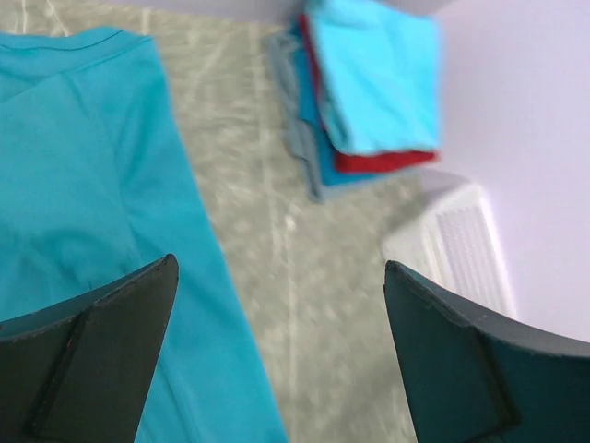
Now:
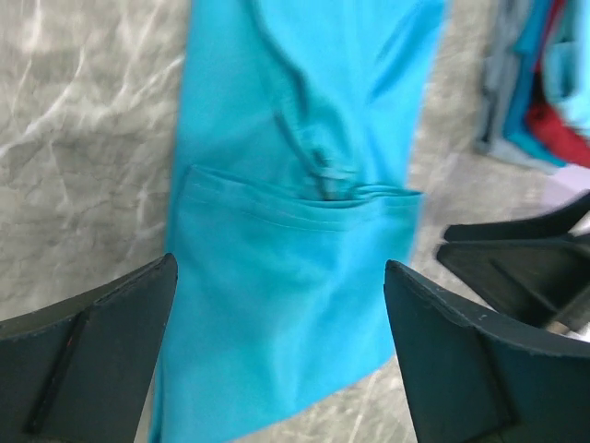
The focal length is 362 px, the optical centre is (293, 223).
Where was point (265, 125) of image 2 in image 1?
hidden
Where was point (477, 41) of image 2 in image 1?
[269, 123]
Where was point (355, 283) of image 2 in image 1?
[219, 380]
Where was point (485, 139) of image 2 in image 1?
[314, 193]
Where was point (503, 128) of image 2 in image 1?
[322, 179]
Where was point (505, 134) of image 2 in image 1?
[326, 182]
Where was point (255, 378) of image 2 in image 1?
out of view
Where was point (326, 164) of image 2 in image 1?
hidden
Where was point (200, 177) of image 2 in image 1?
hidden
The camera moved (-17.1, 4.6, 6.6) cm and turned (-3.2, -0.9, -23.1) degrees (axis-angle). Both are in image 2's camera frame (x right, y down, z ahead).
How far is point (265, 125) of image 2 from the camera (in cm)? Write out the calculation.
In image 1: hidden, so can't triangulate
Depth by eye: about 22.7 cm
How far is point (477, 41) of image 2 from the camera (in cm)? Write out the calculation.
In image 1: (269, 123)
Lens distortion: small
Without the rotation = (269, 123) rotated by (3.2, 0.9, 23.1) degrees = (320, 101)
Disparity in x = 320 - 477 = -157 px
Pixels from centre = 320 - 293 = 27 px
Depth = (focal length * move right - pixels from centre * move ahead) / disparity = (362 * (-17.1) - 27 * 6.6) / (-157) = (-6190.2 - 178.2) / (-157) = -6368.4 / (-157) = 40.6 cm
